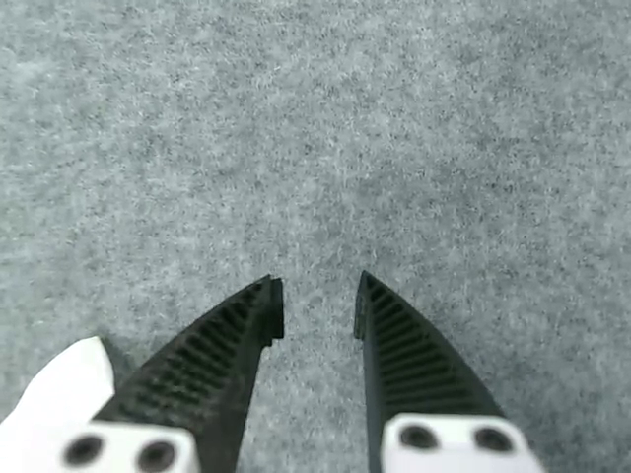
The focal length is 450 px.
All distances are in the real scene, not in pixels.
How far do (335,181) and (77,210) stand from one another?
0.10 meters

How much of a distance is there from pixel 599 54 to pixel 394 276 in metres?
0.12

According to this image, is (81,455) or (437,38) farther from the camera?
(437,38)

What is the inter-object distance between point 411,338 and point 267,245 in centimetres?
7.8

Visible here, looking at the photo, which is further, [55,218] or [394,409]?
[55,218]

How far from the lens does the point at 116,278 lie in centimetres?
16.8

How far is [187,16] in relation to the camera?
181mm

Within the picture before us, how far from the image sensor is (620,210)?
17.5 centimetres

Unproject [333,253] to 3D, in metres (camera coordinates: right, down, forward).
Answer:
(0.009, 0.009, 0.170)

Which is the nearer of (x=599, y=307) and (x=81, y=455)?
(x=81, y=455)

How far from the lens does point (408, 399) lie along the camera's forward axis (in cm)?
8.7

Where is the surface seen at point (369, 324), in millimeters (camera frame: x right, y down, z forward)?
(15, 24, 114)

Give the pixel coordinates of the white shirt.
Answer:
[59, 385]

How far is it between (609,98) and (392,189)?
0.316ft

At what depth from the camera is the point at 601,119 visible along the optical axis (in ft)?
0.59

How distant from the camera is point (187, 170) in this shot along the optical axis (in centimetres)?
17.4

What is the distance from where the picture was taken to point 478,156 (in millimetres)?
177

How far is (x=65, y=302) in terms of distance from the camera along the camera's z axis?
0.547ft
